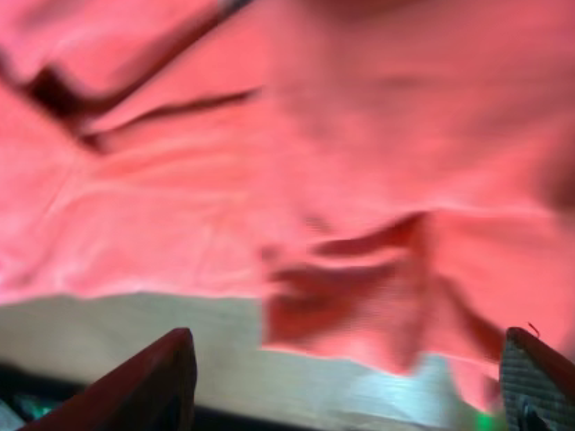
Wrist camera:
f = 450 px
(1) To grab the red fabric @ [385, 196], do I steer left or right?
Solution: right
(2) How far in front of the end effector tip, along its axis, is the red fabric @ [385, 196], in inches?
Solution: 3.6
